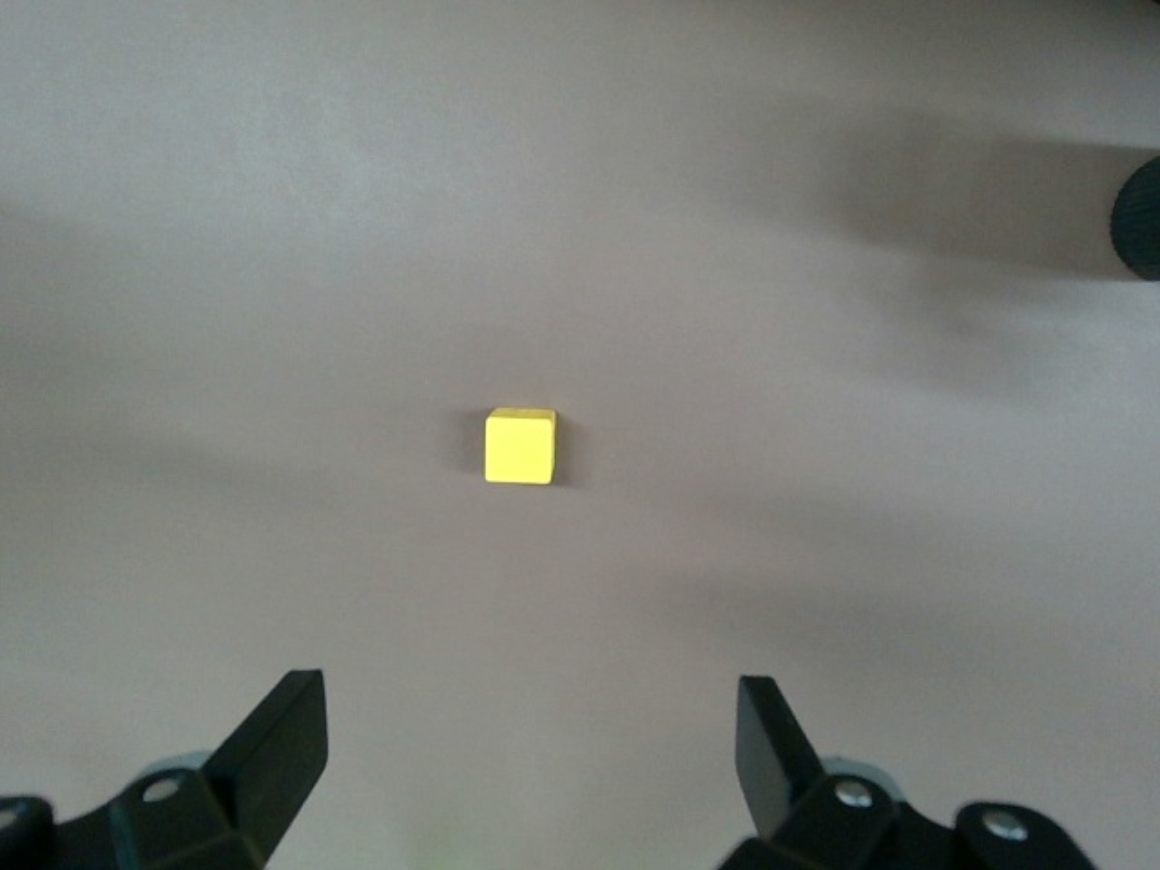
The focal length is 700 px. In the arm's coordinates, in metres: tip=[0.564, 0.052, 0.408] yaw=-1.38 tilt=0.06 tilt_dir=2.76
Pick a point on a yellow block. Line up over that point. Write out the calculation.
Yellow block: at (521, 434)
Where the gripper would land: (582, 428)
Offset right in the image: about -0.044 m
Offset up in the image: about 0.003 m
Image right, in the arm's axes = (cos(yaw), sin(yaw)) = (cos(-1.38), sin(-1.38)) = (0.190, -0.982)
Image up, in the arm's axes = (-sin(yaw), cos(yaw)) = (0.982, 0.190)
Move = offset right * image right + offset up * image up = -0.044 * (0.190, -0.982) + 0.003 * (0.982, 0.190) = (-0.005, 0.044) m
New position = tip + move = (0.564, 0.052) + (-0.005, 0.044) = (0.559, 0.096) m
Distance to move = sqrt((-0.005)^2 + 0.044^2) = 0.044 m
Lined up before moving (within 0.02 m)? 0.044 >= 0.02, so no
